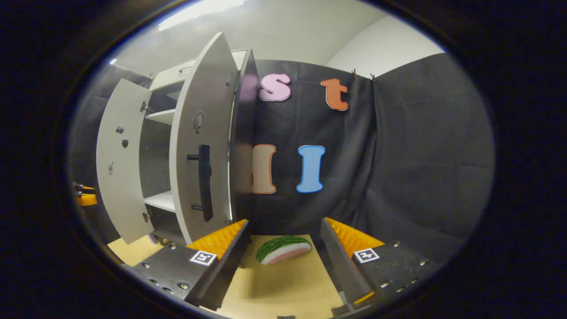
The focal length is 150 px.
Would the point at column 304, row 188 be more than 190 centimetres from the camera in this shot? No.
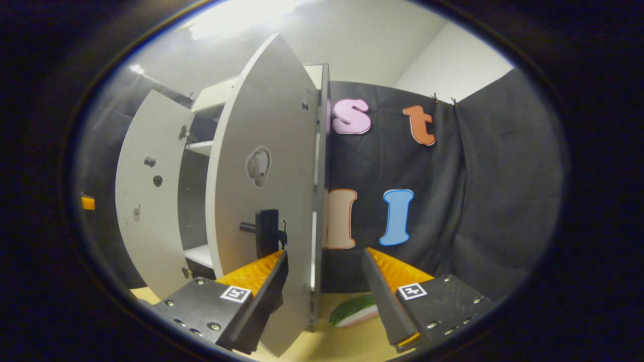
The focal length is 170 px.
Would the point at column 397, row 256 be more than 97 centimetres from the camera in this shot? No.
